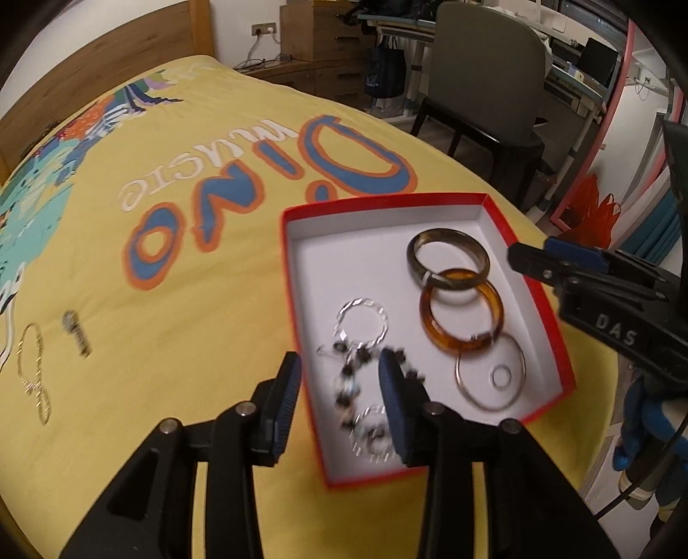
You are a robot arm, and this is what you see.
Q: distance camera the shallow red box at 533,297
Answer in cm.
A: 18.9 cm
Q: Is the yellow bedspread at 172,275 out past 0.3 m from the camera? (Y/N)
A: N
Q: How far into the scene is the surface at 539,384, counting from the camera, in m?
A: 0.175 m
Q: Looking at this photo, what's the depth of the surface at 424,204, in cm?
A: 22.7 cm
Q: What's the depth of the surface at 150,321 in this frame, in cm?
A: 18.5 cm
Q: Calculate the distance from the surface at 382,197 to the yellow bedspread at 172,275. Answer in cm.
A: 20.2 cm
